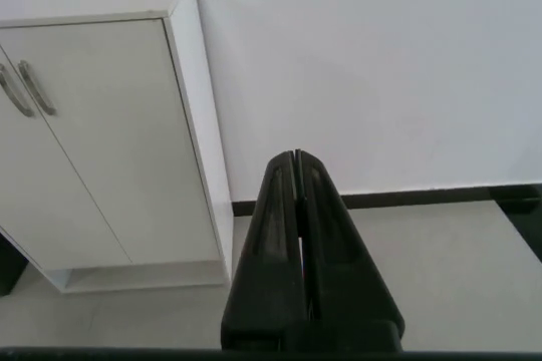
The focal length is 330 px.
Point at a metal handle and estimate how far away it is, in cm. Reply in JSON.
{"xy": [39, 96], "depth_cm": 63.9}
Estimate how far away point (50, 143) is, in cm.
73.7
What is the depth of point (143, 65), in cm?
61.3
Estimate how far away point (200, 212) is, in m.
0.946
